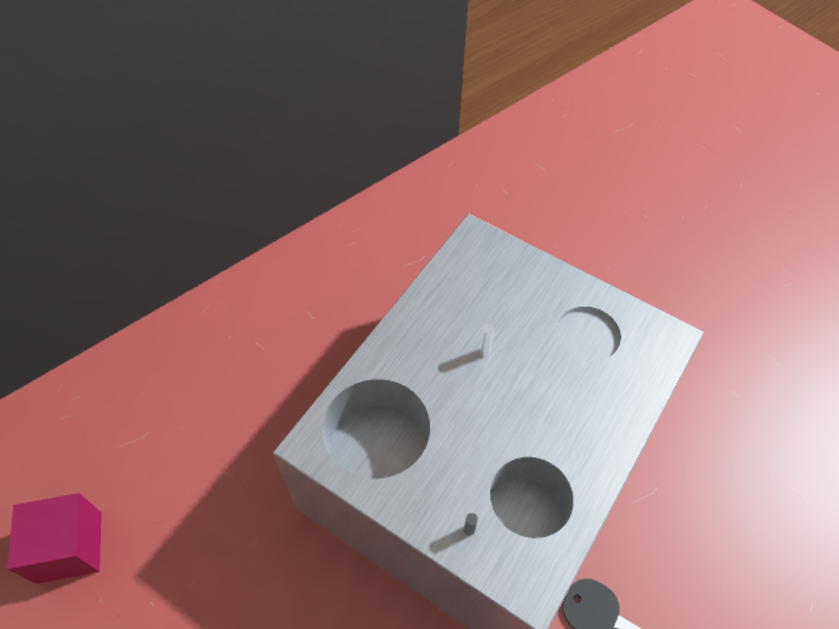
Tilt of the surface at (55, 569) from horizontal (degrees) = 90
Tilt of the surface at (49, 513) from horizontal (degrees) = 0
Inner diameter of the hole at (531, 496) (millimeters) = 34
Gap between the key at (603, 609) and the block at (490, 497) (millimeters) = 4
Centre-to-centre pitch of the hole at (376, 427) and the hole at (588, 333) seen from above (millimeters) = 108
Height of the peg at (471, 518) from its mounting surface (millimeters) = 15
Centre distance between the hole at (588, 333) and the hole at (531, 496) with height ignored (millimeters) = 84
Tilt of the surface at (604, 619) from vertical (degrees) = 90
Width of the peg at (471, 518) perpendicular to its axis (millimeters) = 5
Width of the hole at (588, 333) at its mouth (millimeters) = 30
